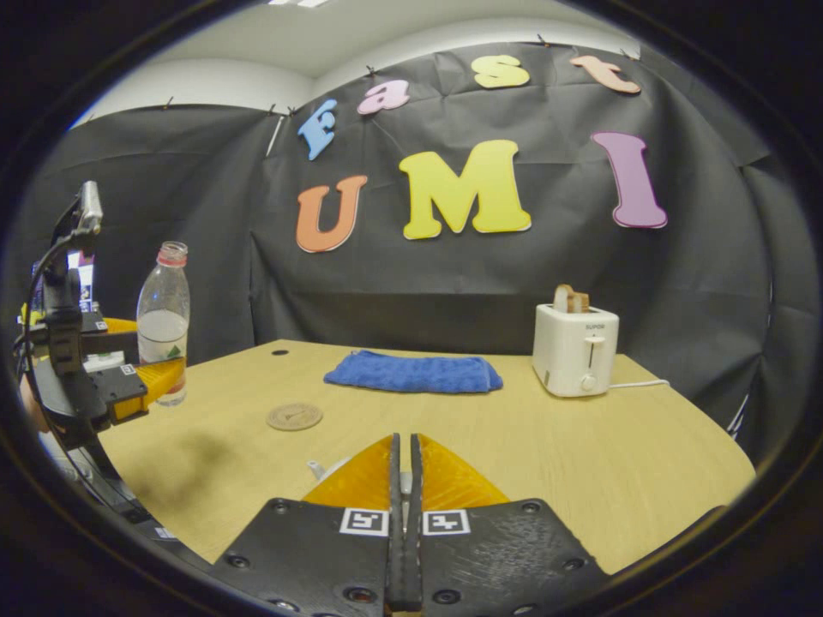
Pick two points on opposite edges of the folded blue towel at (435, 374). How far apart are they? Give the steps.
Actual size ≈ 35.6 cm
Edges: (334, 368), (501, 378)
Apparent size = √((501 − 334)² + (378 − 368)²) = 167 px
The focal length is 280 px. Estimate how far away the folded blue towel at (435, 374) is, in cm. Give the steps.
Distance = focal length × actual size ÷ apparent size = 280 × 35.6 ÷ 167 = 59.7 cm
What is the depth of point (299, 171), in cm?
106.8
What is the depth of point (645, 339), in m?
0.557
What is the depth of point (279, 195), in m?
1.146
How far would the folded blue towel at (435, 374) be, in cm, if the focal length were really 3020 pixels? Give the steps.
Distance = focal length × actual size ÷ apparent size = 3020 × 35.6 ÷ 167 = 643.8 cm
